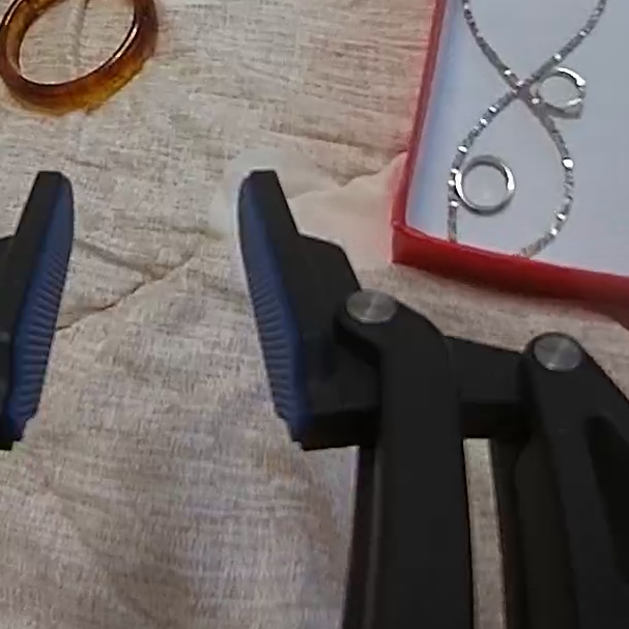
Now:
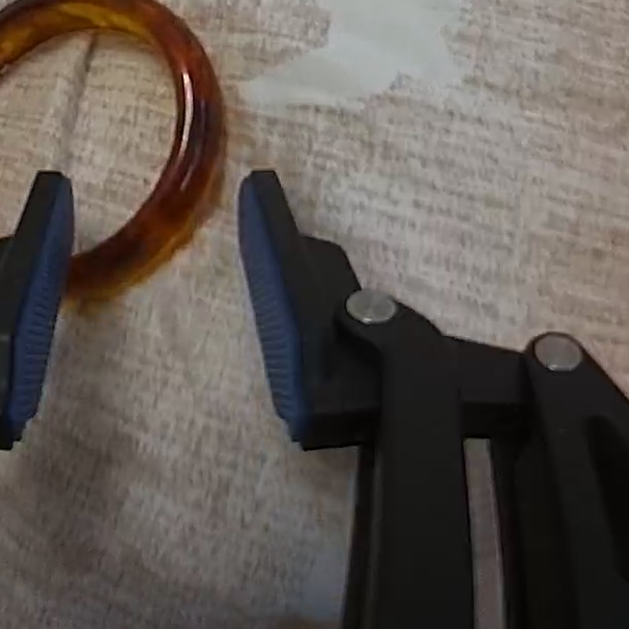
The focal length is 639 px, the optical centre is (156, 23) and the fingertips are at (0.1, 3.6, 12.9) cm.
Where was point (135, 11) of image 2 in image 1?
out of view
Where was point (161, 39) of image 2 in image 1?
out of view
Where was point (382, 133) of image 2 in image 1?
[230, 12]
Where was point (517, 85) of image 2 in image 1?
out of view
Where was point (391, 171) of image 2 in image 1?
[234, 27]
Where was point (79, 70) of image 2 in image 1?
[82, 7]
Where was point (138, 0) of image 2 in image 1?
out of view
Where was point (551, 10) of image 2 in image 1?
out of view
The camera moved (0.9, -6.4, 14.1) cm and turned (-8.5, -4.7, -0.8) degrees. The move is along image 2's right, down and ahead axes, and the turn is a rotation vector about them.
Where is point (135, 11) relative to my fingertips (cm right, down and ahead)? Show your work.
Same point in image 1: out of view, so can't triangulate
Depth by eye ≈ 14.4 cm
Right of the camera = (x − centre x) × depth / focal length = (135 − 156) × 14.4 / 639 = -0.5 cm
Down from the camera = (y − centre y) × depth / focal length = (11 − 23) × 14.4 / 639 = -0.3 cm
From the fingertips = (right, down, depth) − fingertips = (-0.5, -0.3, 14.4) − (0.1, 3.6, 12.9) = (-0.6, -3.9, 1.5) cm
Between the fingers? no
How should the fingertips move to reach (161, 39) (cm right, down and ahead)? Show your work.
Same point in image 1: out of view, so can't triangulate
Depth by eye ≈ 13.9 cm
Right of the camera = (x − centre x) × depth / focal length = (161 − 156) × 13.9 / 639 = 0.1 cm
Down from the camera = (y − centre y) × depth / focal length = (39 − 23) × 13.9 / 639 = 0.3 cm
From the fingertips = (right, down, depth) − fingertips = (0.1, 0.3, 13.9) − (0.1, 3.6, 12.9) = (0.0, -3.3, 1.0) cm
Between the fingers? no
